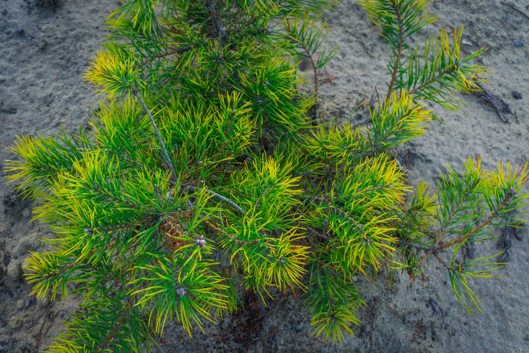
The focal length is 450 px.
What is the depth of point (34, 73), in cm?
66.2
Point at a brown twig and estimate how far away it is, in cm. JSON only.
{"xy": [493, 102], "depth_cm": 66.1}
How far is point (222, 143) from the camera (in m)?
0.392
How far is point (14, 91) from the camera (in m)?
0.647
